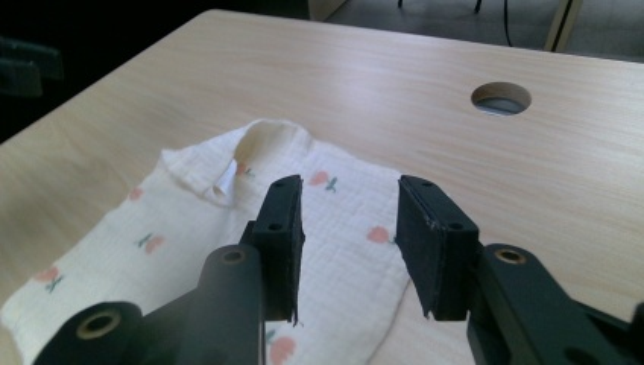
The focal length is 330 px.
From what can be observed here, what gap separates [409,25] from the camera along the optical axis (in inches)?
65.77

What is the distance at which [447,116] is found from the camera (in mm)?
299

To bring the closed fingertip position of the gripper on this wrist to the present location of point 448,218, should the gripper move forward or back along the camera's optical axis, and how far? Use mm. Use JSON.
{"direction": "back", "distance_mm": 38}

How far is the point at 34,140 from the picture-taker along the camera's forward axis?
17.59 inches

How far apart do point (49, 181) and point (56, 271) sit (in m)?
0.146

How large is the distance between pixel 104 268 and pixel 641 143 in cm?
42.7

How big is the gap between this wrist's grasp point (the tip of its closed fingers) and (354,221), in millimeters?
141

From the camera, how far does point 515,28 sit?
139.4 centimetres

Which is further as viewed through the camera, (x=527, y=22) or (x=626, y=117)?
(x=527, y=22)

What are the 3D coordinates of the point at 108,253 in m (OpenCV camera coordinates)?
(-0.185, 0.062, 0.285)

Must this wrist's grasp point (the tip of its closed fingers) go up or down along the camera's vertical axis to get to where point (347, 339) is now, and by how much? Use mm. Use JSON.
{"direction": "down", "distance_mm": 88}

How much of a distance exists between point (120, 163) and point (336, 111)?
0.247 metres

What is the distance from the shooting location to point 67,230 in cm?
31.5

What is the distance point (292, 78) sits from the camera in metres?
0.397

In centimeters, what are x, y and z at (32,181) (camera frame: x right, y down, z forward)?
(-33.8, 0.0, 38.3)

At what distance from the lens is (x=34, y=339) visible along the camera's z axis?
0.245 meters

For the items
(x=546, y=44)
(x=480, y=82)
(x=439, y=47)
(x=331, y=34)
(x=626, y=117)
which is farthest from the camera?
(x=546, y=44)

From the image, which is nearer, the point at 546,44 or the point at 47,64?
the point at 47,64

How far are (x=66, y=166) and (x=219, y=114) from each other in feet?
0.634

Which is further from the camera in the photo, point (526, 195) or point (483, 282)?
point (526, 195)

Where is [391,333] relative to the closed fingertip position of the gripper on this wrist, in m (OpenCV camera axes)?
(0.032, 0.083, 0.083)

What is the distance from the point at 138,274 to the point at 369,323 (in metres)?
0.186

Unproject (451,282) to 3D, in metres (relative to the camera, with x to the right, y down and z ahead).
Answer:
(0.029, 0.022, 0.072)

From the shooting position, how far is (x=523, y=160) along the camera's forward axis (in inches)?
9.88

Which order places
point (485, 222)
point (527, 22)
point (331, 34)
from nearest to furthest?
point (485, 222)
point (331, 34)
point (527, 22)

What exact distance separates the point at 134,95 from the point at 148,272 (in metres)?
0.308

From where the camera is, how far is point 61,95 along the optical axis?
83.5 centimetres
